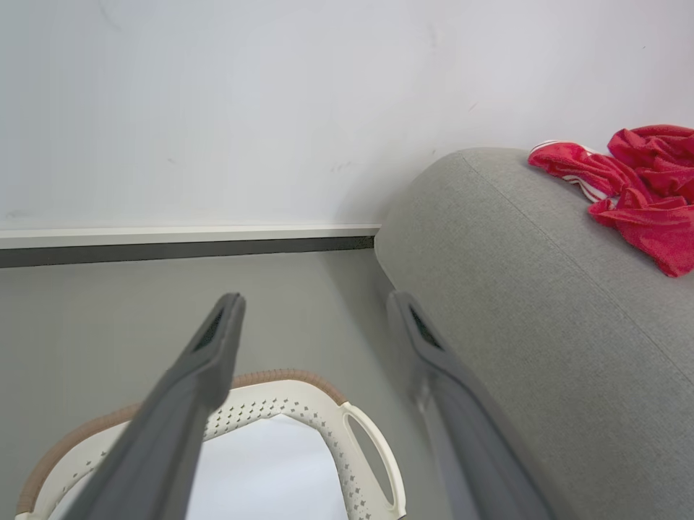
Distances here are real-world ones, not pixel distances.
The vector from the point at (526, 60) to the point at (410, 82) has a length of 9.2 inches.
The extra depth of the point at (418, 448) over the point at (88, 128) is 5.1 inches.
The point at (483, 62) is at a depth of 24.2 inches.
Between the point at (526, 60) and the point at (407, 474), the nearer to the camera turns out to be the point at (407, 474).
Given the point at (410, 82) and the point at (640, 19), the farther one from the lens is the point at (640, 19).
